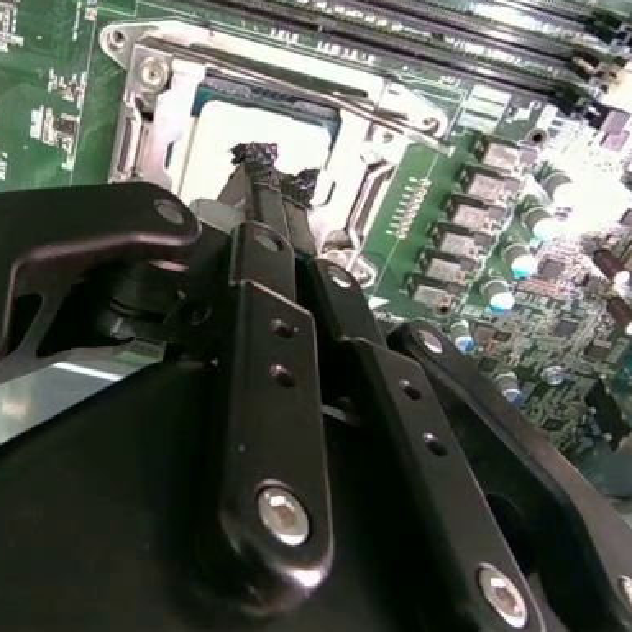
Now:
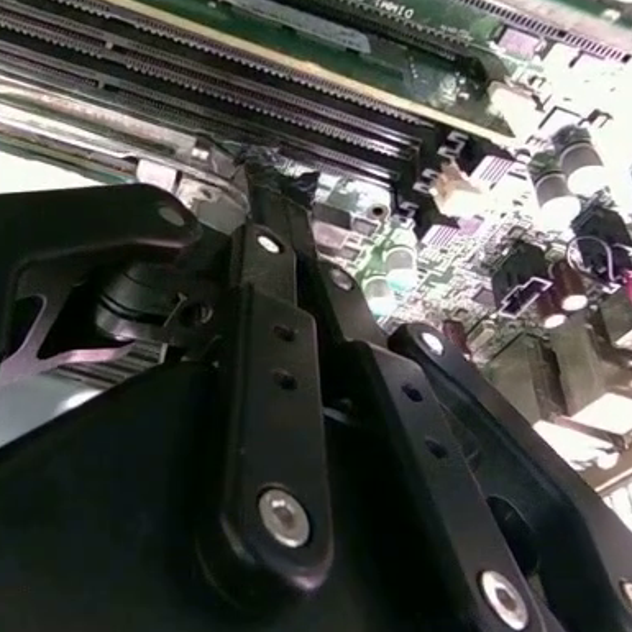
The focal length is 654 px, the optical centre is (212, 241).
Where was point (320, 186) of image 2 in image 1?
[490, 117]
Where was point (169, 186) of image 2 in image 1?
[365, 124]
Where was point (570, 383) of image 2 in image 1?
out of view
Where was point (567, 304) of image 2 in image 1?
out of view
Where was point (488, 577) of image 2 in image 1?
on the gripper
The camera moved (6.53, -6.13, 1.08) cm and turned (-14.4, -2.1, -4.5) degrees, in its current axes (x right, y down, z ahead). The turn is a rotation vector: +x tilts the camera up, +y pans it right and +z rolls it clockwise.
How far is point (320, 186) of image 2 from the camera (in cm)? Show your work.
Same point in image 1: (490, 117)
Lens distortion: small
With the camera's turn undone = (490, 117) rotated by (14.4, 2.1, 4.5) degrees = (560, -43)
Shift in x = 560 - 320 = 240 px
Pixels from centre = 560 - 212 = 348 px
Depth = (focal length * move right - pixels from centre * move ahead) / shift = (654 * 6.53 - 348 * 1.08) / 240 = (4270.62 - 375.84) / 240 = 3894.78 / 240 = 16.2 cm
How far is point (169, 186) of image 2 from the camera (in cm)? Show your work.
Same point in image 1: (365, 124)
Lens distortion: small
With the camera's turn undone = (365, 124) rotated by (14.4, 2.1, 4.5) degrees = (420, -45)
Shift in x = 420 - 169 = 251 px
Pixels from centre = 420 - 212 = 208 px
Depth = (focal length * move right - pixels from centre * move ahead) / shift = (654 * 6.53 - 208 * 1.08) / 251 = (4270.62 - 224.64) / 251 = 4045.98 / 251 = 16.1 cm
